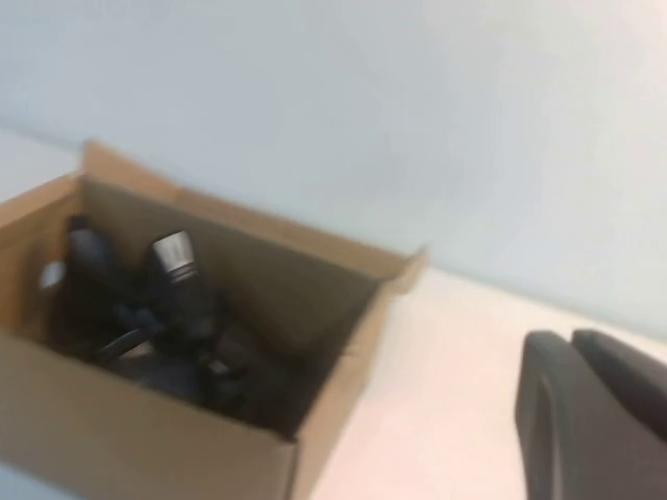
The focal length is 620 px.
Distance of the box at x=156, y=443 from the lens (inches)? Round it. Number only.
15
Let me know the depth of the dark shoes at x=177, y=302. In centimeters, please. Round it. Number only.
52
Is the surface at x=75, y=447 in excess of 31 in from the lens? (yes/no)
No.
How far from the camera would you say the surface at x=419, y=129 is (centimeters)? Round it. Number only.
76
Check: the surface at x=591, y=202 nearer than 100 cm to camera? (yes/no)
Yes.
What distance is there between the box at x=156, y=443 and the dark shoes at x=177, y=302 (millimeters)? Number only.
153
